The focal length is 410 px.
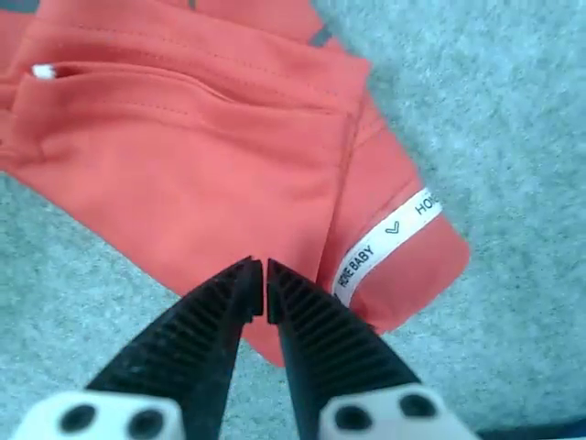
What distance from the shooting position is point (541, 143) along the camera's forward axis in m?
0.159

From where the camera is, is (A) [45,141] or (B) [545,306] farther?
(B) [545,306]

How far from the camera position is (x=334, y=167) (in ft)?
0.515

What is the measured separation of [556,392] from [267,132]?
0.194 meters

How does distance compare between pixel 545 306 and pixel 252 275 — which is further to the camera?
pixel 545 306

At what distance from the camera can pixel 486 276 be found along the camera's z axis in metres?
0.182

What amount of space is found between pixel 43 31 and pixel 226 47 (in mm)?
63

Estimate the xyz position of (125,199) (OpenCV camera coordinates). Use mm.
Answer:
(-64, -6, 164)

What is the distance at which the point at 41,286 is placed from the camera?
0.608ft

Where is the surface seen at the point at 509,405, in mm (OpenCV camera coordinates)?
(113, 97, 212)

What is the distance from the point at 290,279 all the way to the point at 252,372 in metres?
0.102

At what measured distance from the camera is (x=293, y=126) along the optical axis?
153 millimetres

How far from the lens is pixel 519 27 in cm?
14.3

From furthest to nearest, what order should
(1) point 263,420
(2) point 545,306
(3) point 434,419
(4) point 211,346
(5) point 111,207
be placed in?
1. (1) point 263,420
2. (2) point 545,306
3. (5) point 111,207
4. (4) point 211,346
5. (3) point 434,419

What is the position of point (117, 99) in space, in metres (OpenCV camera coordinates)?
(-0.061, -0.041, 0.149)

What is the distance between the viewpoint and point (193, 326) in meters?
0.100

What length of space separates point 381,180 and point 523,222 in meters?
0.064

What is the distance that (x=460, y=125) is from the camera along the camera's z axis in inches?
6.15

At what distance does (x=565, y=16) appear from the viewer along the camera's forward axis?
0.464 ft

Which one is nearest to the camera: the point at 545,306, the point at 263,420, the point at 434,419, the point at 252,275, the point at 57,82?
the point at 434,419

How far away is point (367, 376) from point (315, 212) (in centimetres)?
8.5

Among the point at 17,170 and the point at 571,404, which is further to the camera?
the point at 571,404

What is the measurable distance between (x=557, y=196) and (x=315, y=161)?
0.326 feet
